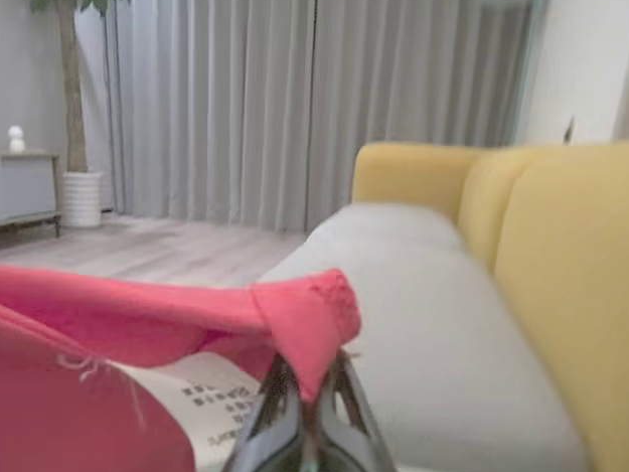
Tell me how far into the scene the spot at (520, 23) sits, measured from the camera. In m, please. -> 3.35
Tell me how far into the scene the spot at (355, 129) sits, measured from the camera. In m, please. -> 3.62
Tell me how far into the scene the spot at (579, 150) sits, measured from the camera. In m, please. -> 1.07
